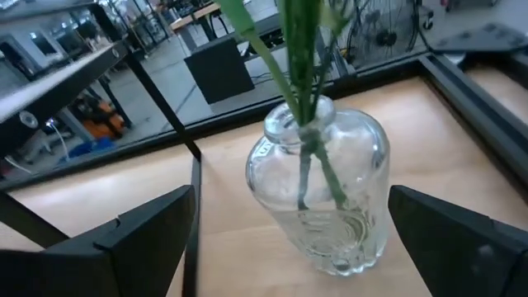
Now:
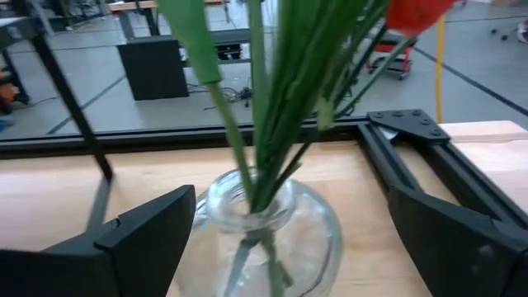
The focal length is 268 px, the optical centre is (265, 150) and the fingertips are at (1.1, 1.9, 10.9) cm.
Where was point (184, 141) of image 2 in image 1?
[252, 116]
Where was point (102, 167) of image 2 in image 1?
[192, 150]
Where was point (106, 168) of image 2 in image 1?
[195, 151]
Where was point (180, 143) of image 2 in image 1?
[248, 118]
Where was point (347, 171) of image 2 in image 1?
[412, 107]
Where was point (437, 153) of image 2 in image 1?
[520, 62]
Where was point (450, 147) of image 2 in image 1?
out of view
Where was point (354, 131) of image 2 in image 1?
[416, 67]
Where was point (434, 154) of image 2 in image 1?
[517, 65]
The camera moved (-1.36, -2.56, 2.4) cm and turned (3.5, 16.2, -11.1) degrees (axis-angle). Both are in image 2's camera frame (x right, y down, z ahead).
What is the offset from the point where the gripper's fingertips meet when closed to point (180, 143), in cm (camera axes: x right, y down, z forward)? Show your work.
In image 1: (248, 118)
Lens distortion: small
Without the rotation = (248, 118) rotated by (-3.5, -16.2, 11.1) degrees = (175, 123)
Disparity in y = 123 - 143 = -20 px
Pixels from centre = 123 - 150 = -27 px
Depth = (focal length * move down - pixels from centre * move ahead) / disparity = (268 * (-2.56) - (-27) * 2.4) / (-20) = (-686.08 - (-64.8)) / (-20) = -621.28 / (-20) = 31.1 cm
Right of the camera = (x - centre x) * depth / focal length = (180 - 265) * 31.1 / 268 = -9.9 cm
Down from the camera = (y - centre y) * depth / focal length = (143 - 150) * 31.1 / 268 = -0.8 cm
From the fingertips = (right, down, depth) - fingertips = (-9.9, -0.8, 31.1) - (1.1, 1.9, 10.9) = (-11.0, -2.7, 20.2) cm
Between the fingers? no
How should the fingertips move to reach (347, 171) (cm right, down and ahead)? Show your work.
In image 1: (412, 107)
Lens distortion: small
Without the rotation = (412, 107) rotated by (-3.5, -16.2, 11.1) degrees = (328, 146)
Disparity in y = 146 - 171 = -25 px
Pixels from centre = 146 - 150 = -4 px
Depth = (focal length * move down - pixels from centre * move ahead) / disparity = (268 * (-2.56) - (-4) * 2.4) / (-25) = (-686.08 - (-9.6)) / (-25) = -676.48 / (-25) = 27.1 cm
Right of the camera = (x - centre x) * depth / focal length = (347 - 265) * 27.1 / 268 = 8.3 cm
Down from the camera = (y - centre y) * depth / focal length = (171 - 150) * 27.1 / 268 = 2.1 cm
From the fingertips = (right, down, depth) - fingertips = (8.3, 2.1, 27.1) - (1.1, 1.9, 10.9) = (7.2, 0.2, 16.2) cm
Between the fingers? no
